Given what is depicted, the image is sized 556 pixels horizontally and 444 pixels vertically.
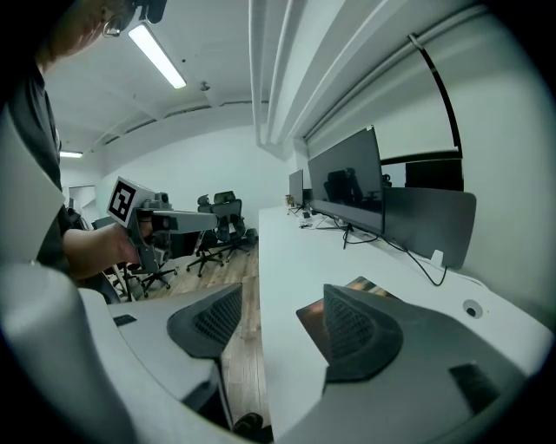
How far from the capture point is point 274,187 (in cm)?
270.9

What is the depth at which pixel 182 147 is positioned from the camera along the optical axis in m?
2.260

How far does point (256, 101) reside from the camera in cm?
110.3

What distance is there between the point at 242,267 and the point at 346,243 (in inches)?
65.55

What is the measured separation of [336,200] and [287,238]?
14.31 inches

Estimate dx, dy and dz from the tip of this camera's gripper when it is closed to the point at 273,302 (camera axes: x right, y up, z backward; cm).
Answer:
(-1.1, -17.9, -23.1)

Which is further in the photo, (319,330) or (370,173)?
(370,173)

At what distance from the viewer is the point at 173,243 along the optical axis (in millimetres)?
206

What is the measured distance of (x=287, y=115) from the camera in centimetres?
146.1

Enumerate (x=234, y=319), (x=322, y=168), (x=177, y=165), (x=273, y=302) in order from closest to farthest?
(x=234, y=319)
(x=273, y=302)
(x=322, y=168)
(x=177, y=165)

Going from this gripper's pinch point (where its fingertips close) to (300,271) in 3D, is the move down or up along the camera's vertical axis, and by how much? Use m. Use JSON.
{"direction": "down", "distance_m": 0.133}

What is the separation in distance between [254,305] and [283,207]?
1440 millimetres

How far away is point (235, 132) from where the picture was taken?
2405 millimetres

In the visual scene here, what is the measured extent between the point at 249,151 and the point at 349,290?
2.943 meters

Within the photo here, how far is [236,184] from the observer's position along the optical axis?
2.578 metres

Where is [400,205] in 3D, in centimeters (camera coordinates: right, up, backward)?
(48.0, 6.4, -41.1)

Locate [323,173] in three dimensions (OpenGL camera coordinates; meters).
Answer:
(0.258, 0.282, -0.720)

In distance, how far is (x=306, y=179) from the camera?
6.364ft

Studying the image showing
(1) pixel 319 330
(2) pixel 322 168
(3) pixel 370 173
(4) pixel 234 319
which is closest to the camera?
(4) pixel 234 319

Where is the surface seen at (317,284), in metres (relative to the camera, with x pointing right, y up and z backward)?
(0.118, -0.199, -0.375)

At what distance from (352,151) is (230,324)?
0.593 meters

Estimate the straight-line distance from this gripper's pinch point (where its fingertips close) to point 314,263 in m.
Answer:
0.431

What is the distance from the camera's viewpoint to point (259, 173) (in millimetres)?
2614

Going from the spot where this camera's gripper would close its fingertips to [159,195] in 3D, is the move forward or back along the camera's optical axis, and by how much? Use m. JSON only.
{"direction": "forward", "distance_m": 0.086}

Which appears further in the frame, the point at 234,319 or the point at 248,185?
the point at 248,185

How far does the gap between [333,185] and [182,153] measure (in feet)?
10.393

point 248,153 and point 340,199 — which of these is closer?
point 340,199
